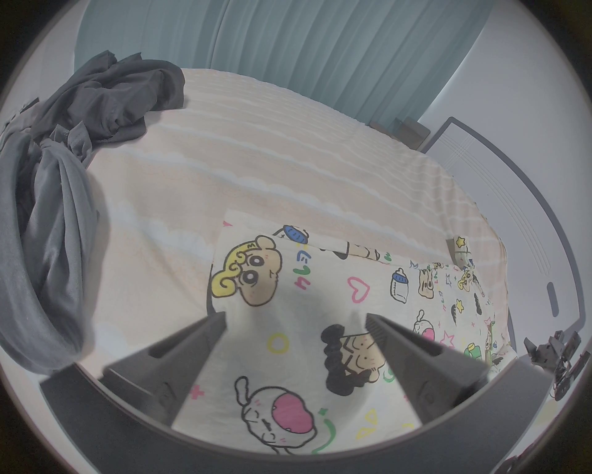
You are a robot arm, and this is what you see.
- estimated 3D distance, pixel (x=368, y=266) to pixel (x=167, y=117): 13.4 inches
- camera depth of pixel (x=167, y=117): 6.6 inches
- camera-to-pixel (x=284, y=109) distance: 14.0 inches
